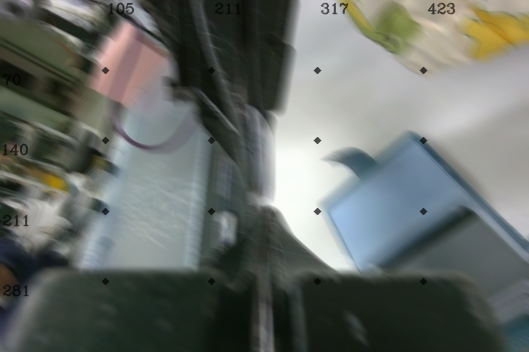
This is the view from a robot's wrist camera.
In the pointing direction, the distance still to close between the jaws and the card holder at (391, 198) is 6 centimeters.
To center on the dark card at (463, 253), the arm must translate right.
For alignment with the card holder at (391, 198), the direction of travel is right.
